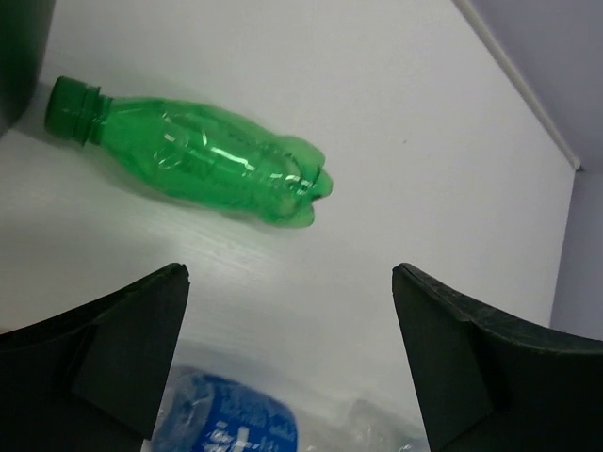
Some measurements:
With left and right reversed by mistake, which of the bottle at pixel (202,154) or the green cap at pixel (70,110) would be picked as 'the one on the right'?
The green cap
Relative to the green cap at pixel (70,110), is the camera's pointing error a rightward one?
Yes
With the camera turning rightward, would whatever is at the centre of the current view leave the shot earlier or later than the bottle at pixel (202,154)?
Later
